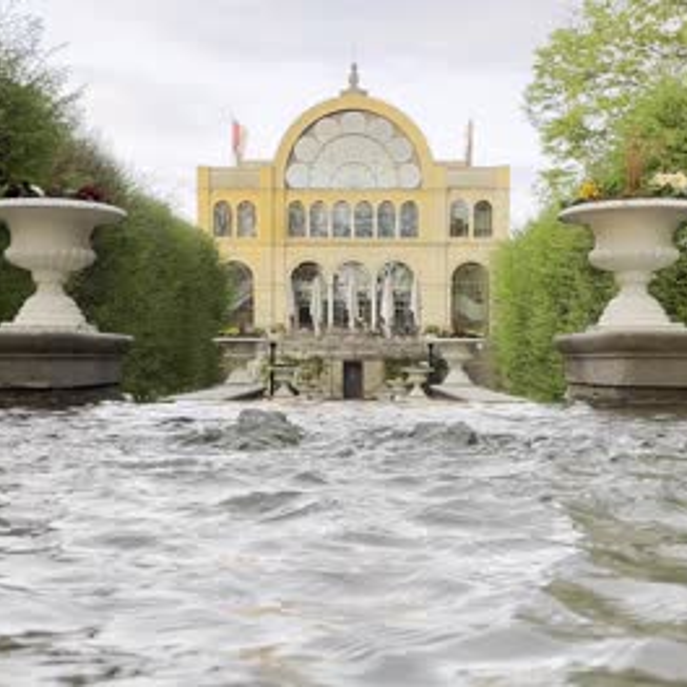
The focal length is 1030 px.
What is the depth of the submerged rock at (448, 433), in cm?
535.9
